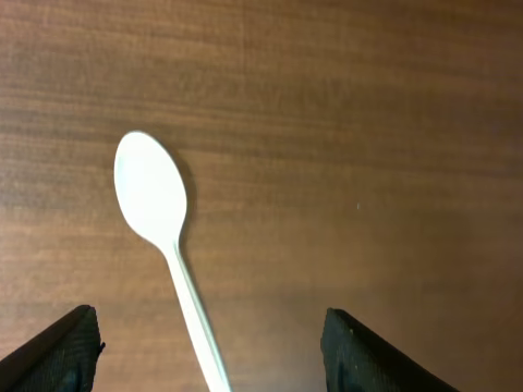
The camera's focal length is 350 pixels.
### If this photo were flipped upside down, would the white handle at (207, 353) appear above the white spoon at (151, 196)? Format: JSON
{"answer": "yes"}

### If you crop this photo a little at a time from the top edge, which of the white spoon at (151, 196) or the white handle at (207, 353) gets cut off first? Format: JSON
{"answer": "the white spoon"}

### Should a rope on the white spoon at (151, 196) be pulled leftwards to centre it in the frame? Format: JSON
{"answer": "no"}

